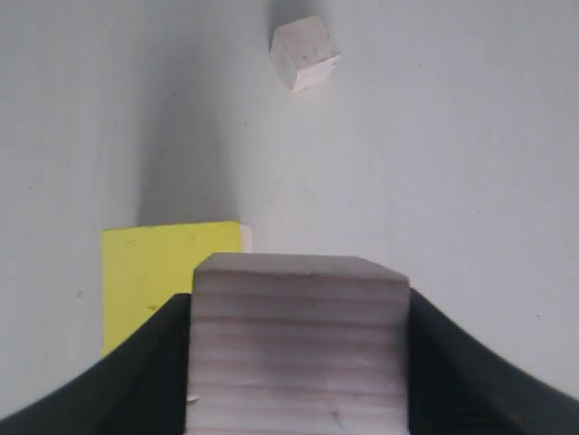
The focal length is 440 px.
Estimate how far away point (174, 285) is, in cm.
20.0
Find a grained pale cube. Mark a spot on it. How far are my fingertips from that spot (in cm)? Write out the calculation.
Where the fingertips would meet: pixel (293, 325), depth ≈ 12.0 cm
Grained pale cube: pixel (304, 53), depth ≈ 35.6 cm
Ahead = object depth - fingertip depth = 35.6 - 12.0 = 23.6 cm
Right of the fingertips ≈ 1.1 cm
Down from the fingertips ≈ -15.0 cm
Distance = √(ahead² + right² + down²) = √(23.6² + 1.1² + (-15.0)²) = 28.0 cm
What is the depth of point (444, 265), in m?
0.371
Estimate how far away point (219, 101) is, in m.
0.377
